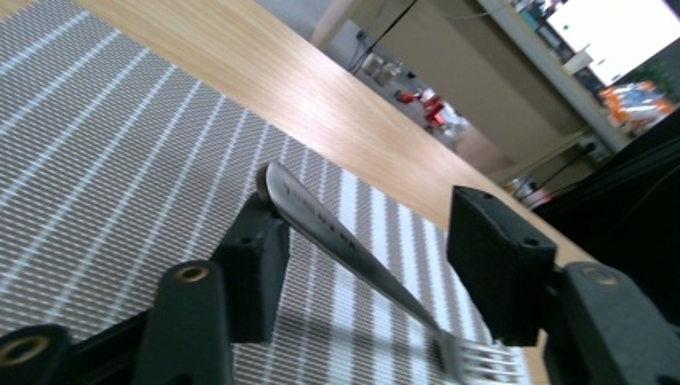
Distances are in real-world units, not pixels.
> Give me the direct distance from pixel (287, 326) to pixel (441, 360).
About 8.7 centimeters, straight-line.
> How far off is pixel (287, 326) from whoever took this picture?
It's roughly 13.0 centimeters from the lens.
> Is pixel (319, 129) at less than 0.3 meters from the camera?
Yes.
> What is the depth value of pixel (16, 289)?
Roughly 8.9 centimeters from the viewpoint.
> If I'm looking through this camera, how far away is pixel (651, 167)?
Its depth is about 112.1 centimeters.
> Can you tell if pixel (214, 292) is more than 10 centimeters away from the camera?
No.
